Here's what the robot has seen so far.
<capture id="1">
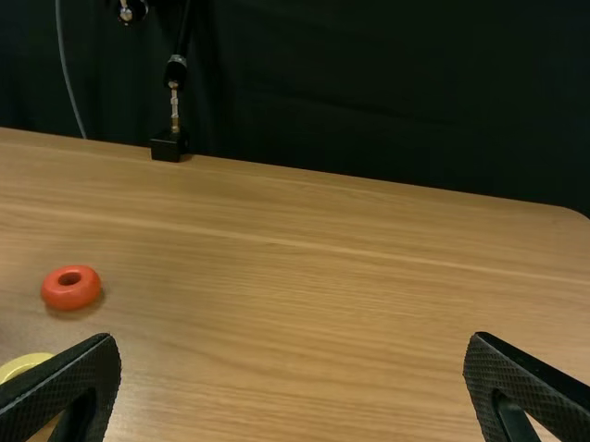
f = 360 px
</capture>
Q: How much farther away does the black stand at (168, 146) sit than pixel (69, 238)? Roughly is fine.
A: About 194 millimetres.
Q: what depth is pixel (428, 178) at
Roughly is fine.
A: About 704 millimetres.
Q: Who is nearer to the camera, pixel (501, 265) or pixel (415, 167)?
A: Pixel (501, 265).
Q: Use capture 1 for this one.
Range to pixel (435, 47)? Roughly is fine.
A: About 597 millimetres.
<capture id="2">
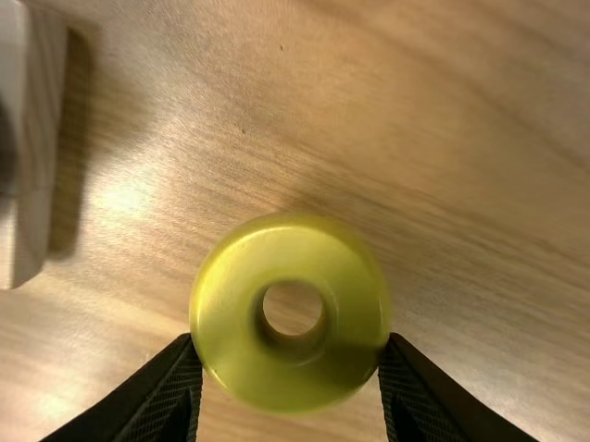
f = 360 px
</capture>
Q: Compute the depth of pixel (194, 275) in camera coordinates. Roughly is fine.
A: About 128 millimetres.
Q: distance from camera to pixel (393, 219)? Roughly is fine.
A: About 120 millimetres.
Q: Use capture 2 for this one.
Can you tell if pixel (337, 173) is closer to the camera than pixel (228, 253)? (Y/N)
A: N.
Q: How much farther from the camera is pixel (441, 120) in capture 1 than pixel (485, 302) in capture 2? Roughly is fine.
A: 523 millimetres.
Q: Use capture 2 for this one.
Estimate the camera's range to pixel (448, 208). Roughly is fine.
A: About 118 millimetres.
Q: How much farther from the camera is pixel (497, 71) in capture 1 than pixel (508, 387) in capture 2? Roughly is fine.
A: 464 millimetres.
